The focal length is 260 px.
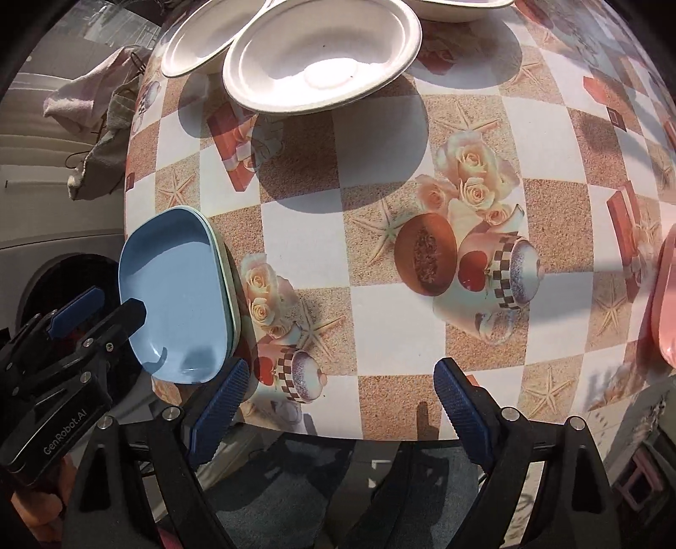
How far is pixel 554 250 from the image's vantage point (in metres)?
0.133

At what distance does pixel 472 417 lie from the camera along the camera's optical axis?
0.067 metres

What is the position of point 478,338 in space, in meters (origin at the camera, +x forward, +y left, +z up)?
(0.157, -0.094, -0.033)

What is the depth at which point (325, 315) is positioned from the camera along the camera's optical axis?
181 millimetres

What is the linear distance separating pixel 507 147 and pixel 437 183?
60 millimetres

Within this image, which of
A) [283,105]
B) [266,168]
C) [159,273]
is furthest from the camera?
[159,273]

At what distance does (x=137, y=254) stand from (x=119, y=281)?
3.4cm

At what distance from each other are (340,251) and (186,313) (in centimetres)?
15.0

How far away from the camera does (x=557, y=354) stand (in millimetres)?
141

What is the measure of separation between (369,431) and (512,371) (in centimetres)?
12.1

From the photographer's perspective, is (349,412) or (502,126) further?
(349,412)

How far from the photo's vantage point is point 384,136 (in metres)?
0.150

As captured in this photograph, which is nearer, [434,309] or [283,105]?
[283,105]

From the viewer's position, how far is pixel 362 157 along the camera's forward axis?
0.510ft

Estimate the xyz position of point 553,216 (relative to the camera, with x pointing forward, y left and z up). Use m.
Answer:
(0.129, -0.146, 0.050)

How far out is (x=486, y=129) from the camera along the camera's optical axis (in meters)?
0.131

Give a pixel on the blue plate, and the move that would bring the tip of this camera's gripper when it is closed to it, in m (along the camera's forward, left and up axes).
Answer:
[173,291], offset (0.076, 0.155, 0.034)

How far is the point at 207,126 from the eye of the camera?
17.9 centimetres
